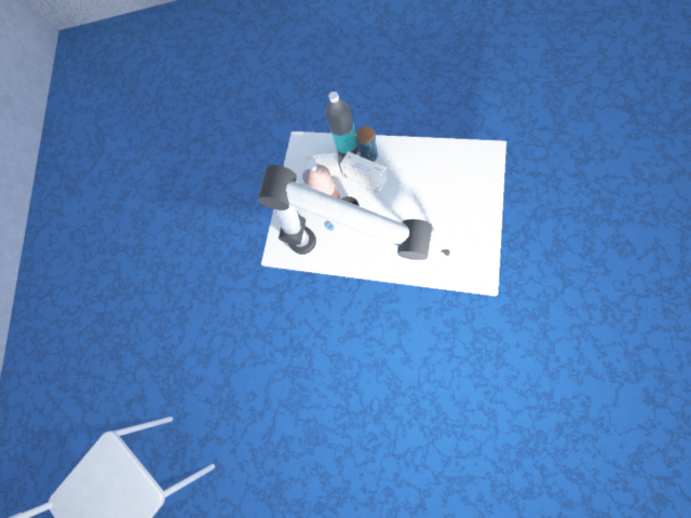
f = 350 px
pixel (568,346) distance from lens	1.84 metres.
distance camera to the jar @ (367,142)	1.27 metres.
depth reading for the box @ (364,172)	1.28 metres.
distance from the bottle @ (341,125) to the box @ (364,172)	0.18 metres.
